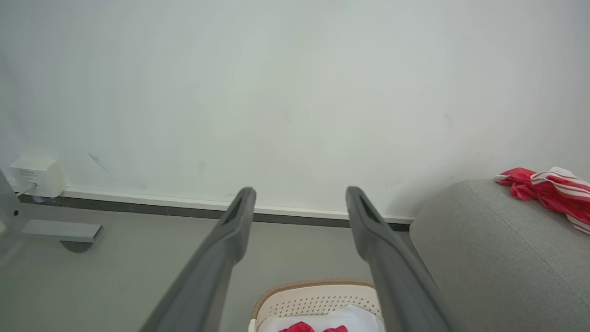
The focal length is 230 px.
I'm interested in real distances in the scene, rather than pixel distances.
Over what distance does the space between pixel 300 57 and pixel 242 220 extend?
48.3 centimetres

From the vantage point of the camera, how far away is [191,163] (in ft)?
1.994

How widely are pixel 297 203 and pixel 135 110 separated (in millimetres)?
500

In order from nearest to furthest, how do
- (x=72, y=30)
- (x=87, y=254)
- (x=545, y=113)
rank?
(x=72, y=30) → (x=87, y=254) → (x=545, y=113)

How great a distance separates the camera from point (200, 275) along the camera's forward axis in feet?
0.209

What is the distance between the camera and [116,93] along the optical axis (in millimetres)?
487

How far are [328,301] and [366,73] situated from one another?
52.3 centimetres

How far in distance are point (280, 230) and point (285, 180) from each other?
181mm

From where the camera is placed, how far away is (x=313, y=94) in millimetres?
531

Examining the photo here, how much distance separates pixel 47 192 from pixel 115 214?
0.167 meters

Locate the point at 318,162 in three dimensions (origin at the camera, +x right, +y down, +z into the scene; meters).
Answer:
(0.068, -0.039, 0.644)

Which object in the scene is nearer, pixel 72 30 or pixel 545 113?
pixel 72 30

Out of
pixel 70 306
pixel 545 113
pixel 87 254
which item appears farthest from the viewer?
pixel 545 113

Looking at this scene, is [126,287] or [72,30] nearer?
[72,30]

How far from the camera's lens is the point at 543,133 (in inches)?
25.75

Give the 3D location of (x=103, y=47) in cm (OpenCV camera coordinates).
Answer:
(-38.6, -25.9, 43.4)

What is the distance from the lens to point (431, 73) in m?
0.526

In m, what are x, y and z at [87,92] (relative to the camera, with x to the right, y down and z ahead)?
(-0.460, -0.184, 0.479)

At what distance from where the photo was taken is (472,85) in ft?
1.811

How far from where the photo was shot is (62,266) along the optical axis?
51.3 cm

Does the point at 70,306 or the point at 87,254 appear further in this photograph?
the point at 87,254

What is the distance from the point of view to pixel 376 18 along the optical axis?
45.2 cm

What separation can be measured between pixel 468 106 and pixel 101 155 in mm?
975
